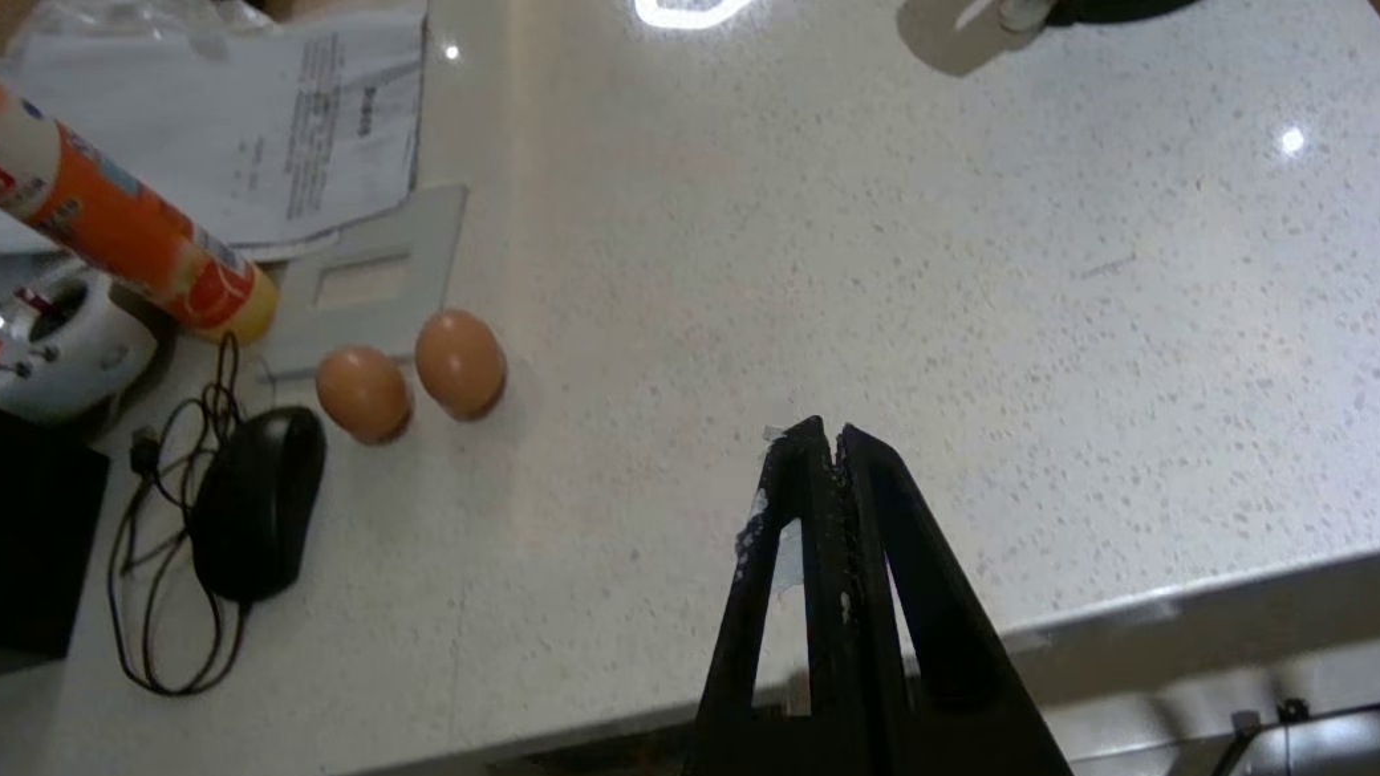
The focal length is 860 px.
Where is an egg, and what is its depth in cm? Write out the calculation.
Pixel: (358, 382)
Endpoints: (341, 349), (387, 441)
Size in pixels = √((387 - 341)² + (441 - 349)²) = 103 px
Physical size ≈ 5.7 cm
Depth = focal length · physical size / size in pixels = 860 · 5.7 / 103 = 47.6 cm
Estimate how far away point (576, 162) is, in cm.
53.4
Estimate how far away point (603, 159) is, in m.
0.53
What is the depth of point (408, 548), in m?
0.46
